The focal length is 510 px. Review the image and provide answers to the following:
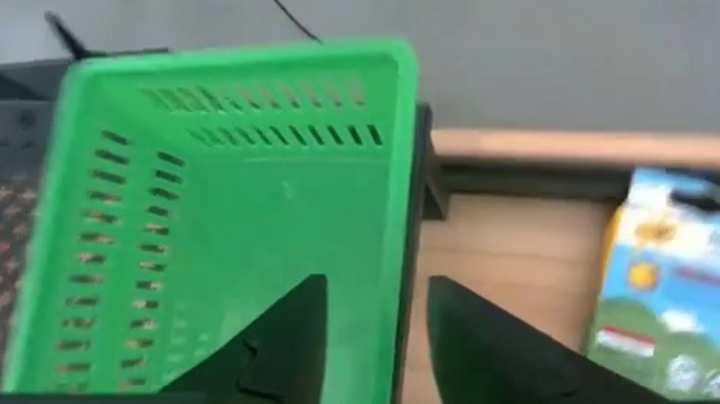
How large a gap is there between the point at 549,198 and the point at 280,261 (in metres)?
0.182

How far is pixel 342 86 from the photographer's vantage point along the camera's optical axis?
14.1 cm

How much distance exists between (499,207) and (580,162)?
0.051m

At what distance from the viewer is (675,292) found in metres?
0.247

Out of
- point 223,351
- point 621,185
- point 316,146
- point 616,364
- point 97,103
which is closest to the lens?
point 223,351

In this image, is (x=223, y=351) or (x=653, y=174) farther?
(x=653, y=174)

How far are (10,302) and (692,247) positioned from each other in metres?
0.319

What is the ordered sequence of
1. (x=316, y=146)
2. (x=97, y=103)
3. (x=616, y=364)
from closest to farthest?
(x=97, y=103), (x=316, y=146), (x=616, y=364)

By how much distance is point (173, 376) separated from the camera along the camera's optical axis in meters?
0.184

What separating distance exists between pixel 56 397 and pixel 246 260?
0.155 m

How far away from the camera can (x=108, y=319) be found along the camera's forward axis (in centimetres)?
16.4

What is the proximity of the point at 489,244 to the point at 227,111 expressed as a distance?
0.625 feet

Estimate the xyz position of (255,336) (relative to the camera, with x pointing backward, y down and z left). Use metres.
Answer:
(-0.074, 0.020, 0.015)

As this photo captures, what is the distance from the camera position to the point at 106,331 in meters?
0.163

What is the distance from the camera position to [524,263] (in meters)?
0.294

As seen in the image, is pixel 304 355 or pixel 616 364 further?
pixel 616 364

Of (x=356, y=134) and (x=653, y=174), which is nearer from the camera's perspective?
(x=356, y=134)

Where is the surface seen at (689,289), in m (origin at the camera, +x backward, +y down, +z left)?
(-0.246, 0.042, -0.158)

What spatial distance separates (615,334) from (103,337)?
0.228 m

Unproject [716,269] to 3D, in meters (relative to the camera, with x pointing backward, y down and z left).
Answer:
(-0.246, 0.033, -0.170)

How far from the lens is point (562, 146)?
0.956 ft

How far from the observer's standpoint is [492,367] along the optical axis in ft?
0.243

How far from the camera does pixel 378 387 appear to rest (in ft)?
0.376
